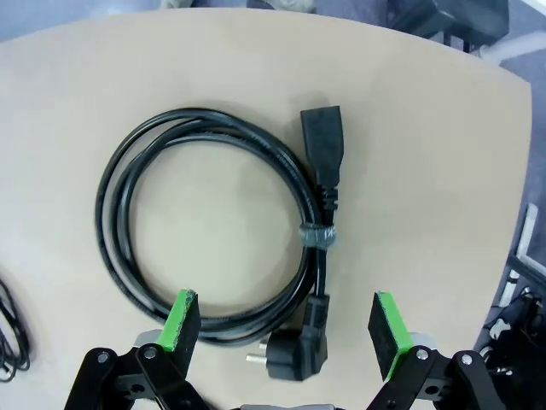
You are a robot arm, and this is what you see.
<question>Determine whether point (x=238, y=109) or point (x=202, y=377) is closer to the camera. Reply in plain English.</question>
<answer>Point (x=238, y=109) is closer to the camera.</answer>
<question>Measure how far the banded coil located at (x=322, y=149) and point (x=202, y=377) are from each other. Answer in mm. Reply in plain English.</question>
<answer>Somewhere around 204 mm.</answer>
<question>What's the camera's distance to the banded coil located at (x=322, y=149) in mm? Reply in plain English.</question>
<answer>Maybe 170 mm.</answer>
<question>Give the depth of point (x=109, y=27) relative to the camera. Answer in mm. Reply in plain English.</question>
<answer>Close to 172 mm.</answer>
